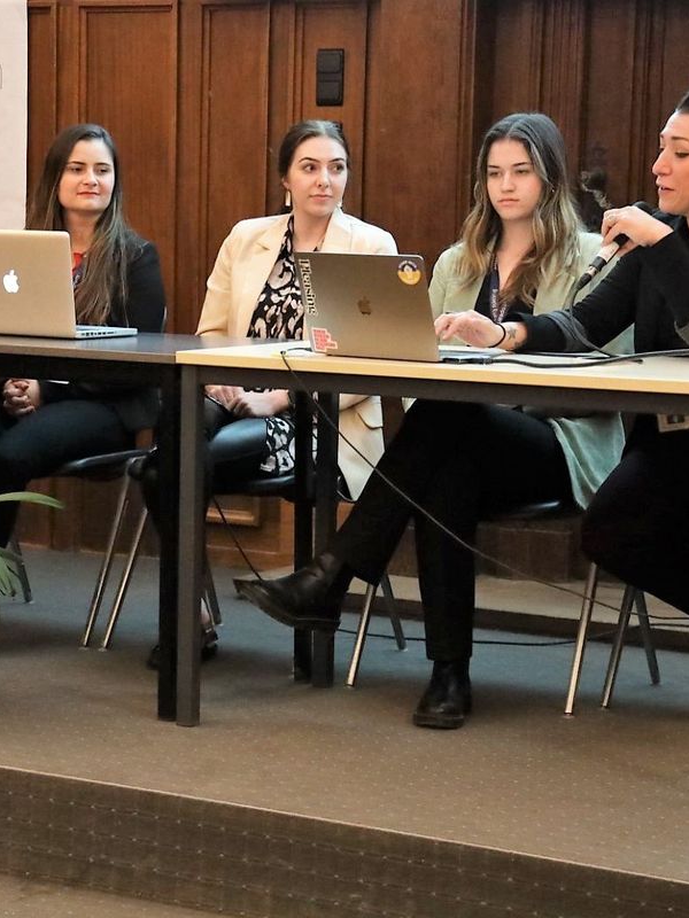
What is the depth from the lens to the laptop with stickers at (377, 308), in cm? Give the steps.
Edge pixels: (303, 317), (436, 317)
True span across the view ≈ 24.0 cm
Apparent span = 436 - 303 = 133 px
Focal length ≈ 1740 px
Distance = focal length * true span / apparent span = 1740 * 24.0 / 133 = 314.0 cm
